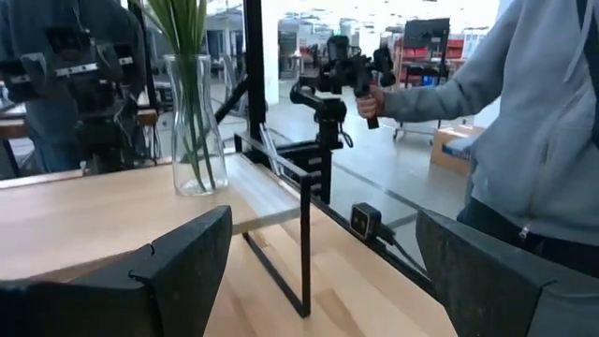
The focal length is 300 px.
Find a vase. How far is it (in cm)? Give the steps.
Location: (200, 178)
Endpoints: (192, 56), (201, 194)
Apparent span = √((201 - 192)² + (194 - 56)²) = 138 px
Real span ≈ 14.1 cm
Distance from the camera = focal length · real span / apparent span = 300 · 14.1 / 138 = 30.7 cm
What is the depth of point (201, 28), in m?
0.29
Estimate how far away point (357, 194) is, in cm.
267.1
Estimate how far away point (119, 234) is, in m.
0.26
